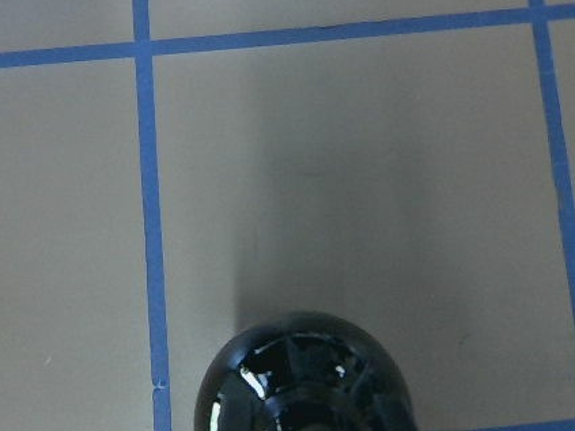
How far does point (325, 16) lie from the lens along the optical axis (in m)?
0.381

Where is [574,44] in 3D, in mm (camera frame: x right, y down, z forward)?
(172, -103, 383)

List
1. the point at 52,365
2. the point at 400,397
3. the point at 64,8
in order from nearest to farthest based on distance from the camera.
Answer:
the point at 400,397 < the point at 52,365 < the point at 64,8

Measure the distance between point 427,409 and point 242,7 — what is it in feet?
0.849

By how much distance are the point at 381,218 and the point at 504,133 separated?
0.293 ft

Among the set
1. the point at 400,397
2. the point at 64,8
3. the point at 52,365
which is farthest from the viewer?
the point at 64,8

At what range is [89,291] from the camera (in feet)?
1.176

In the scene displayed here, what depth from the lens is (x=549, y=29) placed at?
0.383 m

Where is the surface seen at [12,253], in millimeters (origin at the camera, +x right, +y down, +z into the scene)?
(-159, 22, 360)

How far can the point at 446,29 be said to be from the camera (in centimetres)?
38.2

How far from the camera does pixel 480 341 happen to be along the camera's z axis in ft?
1.182

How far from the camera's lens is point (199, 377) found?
0.355 m

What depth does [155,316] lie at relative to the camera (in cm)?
35.8

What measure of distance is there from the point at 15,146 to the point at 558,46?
1.082 feet

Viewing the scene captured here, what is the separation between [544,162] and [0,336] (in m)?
0.330

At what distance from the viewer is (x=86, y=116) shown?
370 mm

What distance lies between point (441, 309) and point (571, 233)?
0.088 metres

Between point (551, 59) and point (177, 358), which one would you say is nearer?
point (177, 358)

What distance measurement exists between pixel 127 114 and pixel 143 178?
40 millimetres

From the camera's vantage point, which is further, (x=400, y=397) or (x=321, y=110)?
(x=321, y=110)

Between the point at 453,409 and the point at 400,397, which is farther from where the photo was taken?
the point at 453,409

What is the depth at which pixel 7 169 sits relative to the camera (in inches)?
14.39

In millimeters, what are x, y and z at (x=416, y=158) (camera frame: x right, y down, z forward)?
(76, -34, 372)
